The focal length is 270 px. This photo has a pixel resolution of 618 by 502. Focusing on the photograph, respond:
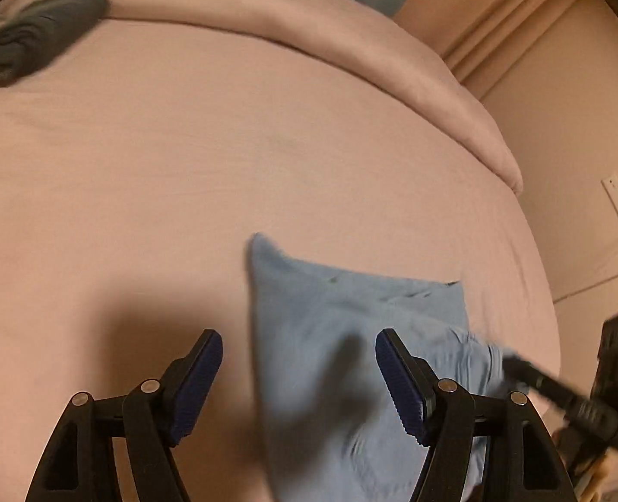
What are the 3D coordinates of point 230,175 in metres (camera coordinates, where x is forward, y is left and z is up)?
(0.154, 0.049, 0.047)

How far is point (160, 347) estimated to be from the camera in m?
0.099

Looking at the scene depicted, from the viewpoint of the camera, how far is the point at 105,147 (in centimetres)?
12.1

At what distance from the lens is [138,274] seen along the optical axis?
0.352 feet

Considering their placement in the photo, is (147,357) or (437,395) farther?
(147,357)

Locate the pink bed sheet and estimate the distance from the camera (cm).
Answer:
[173, 182], 13.5 cm

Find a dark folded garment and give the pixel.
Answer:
(31, 40)

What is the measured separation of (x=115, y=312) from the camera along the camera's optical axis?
3.74 inches

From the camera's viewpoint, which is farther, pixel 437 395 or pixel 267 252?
pixel 267 252

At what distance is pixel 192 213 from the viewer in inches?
5.25

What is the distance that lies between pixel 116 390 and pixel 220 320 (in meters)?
0.062

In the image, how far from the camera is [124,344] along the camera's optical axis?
91 mm

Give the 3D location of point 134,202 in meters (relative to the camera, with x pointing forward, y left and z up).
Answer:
(0.119, 0.095, 0.027)

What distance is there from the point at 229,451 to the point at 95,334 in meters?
0.080

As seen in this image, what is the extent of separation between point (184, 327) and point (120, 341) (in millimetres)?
32

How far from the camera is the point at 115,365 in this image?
0.085 m

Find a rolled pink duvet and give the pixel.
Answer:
(346, 32)

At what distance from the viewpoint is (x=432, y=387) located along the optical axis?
6.8cm

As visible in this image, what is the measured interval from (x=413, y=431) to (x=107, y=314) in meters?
0.131

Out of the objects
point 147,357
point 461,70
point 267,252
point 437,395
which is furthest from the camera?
point 461,70
